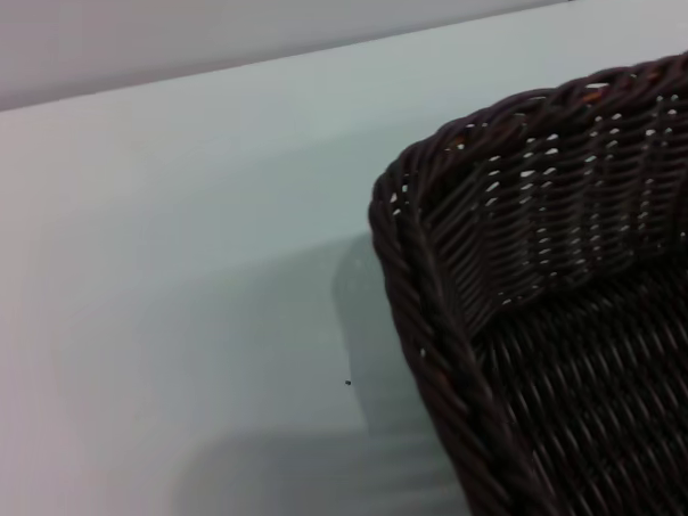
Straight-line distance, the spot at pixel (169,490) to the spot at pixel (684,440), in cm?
approximately 26.9 centimetres
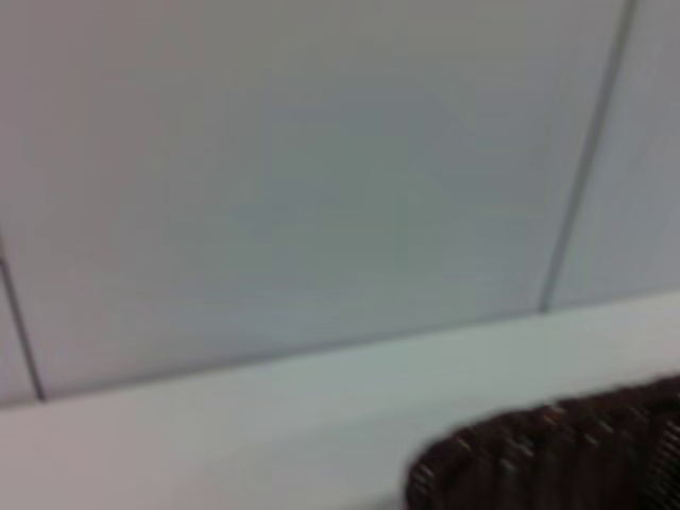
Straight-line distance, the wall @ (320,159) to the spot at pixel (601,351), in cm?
approximately 27.2 centimetres
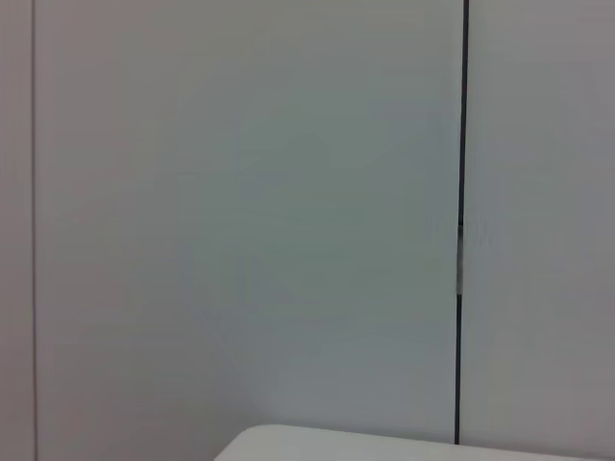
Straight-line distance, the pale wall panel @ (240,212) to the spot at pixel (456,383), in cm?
approximately 21.3 centimetres
